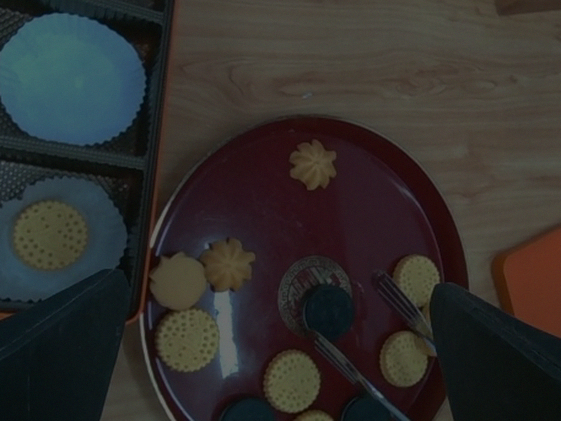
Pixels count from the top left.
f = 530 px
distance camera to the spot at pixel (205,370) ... 39.9 cm
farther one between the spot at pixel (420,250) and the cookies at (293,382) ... the spot at pixel (420,250)
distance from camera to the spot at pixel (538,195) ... 57.8 cm
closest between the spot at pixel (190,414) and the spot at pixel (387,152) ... the spot at pixel (190,414)
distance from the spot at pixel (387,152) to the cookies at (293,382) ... 21.5 cm
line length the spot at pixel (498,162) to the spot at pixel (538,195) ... 6.6 cm
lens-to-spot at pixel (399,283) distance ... 47.3 cm
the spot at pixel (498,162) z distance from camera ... 55.7 cm
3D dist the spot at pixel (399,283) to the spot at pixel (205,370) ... 18.8 cm
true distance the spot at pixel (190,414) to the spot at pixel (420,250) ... 25.3 cm
